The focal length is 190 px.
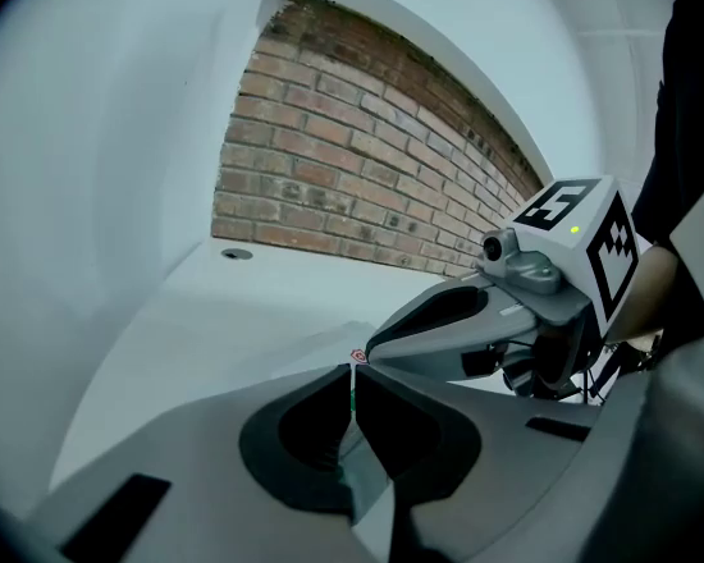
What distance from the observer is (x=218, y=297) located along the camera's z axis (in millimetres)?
246

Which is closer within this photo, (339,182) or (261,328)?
(261,328)

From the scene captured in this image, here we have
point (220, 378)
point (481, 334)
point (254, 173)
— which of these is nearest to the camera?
point (481, 334)

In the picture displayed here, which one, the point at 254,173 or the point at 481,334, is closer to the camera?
the point at 481,334

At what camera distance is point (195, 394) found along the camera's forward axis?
0.404 feet

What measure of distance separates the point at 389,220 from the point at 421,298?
19.66 inches

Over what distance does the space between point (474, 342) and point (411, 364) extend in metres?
0.038

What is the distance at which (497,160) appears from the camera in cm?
65.2

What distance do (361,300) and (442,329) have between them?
26.9cm

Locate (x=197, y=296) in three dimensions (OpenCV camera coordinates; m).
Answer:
(-0.218, 0.022, 0.231)

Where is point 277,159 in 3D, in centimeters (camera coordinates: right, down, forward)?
(-18.4, -30.1, 41.0)

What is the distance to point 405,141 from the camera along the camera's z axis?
0.499 meters

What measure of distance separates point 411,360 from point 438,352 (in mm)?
17

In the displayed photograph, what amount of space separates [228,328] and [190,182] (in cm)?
29.8

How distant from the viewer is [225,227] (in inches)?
17.12

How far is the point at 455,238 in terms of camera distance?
0.751 meters

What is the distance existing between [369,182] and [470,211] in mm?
494

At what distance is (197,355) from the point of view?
157 mm

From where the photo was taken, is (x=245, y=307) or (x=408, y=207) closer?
(x=245, y=307)

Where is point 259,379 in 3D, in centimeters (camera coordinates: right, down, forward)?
(-8.7, 9.3, 16.2)

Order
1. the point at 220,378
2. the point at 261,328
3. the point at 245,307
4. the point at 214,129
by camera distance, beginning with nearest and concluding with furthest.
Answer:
the point at 220,378, the point at 261,328, the point at 245,307, the point at 214,129

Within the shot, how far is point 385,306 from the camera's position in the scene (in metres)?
0.375

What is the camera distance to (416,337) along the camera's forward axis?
114 millimetres
